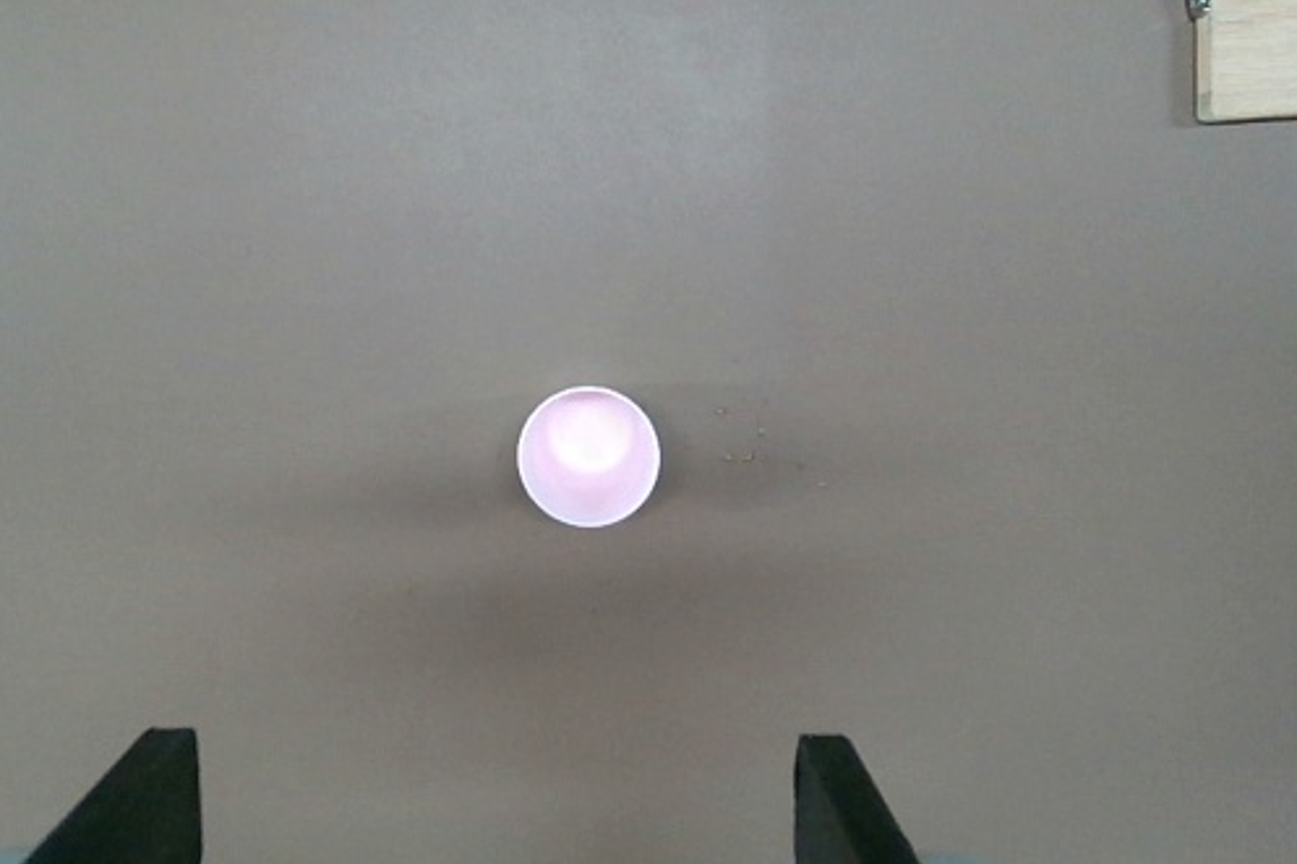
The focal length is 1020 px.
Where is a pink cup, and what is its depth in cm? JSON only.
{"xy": [591, 455], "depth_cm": 59.6}
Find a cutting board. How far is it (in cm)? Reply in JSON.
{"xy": [1280, 50], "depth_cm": 57.3}
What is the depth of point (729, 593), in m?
0.64
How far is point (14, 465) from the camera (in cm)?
63.7
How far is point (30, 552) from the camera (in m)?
0.65
